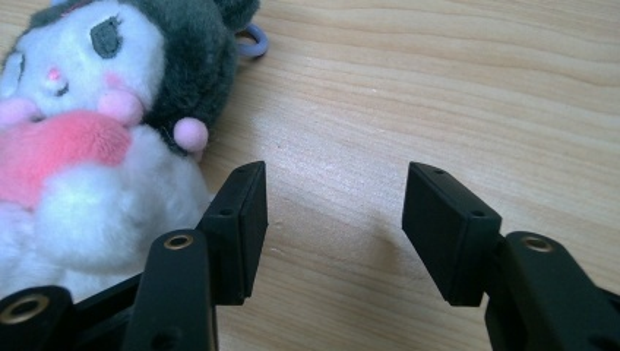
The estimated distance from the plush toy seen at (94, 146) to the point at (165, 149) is 2 centimetres.
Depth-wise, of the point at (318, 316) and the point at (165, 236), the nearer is the point at (165, 236).
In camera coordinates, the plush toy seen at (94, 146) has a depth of 7 centimetres.
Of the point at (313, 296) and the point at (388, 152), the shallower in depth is the point at (313, 296).
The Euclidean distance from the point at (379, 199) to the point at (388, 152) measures 2 centimetres.
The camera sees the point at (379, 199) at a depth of 12 centimetres.
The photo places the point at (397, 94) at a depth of 14 centimetres.
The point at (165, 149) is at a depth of 9 centimetres.
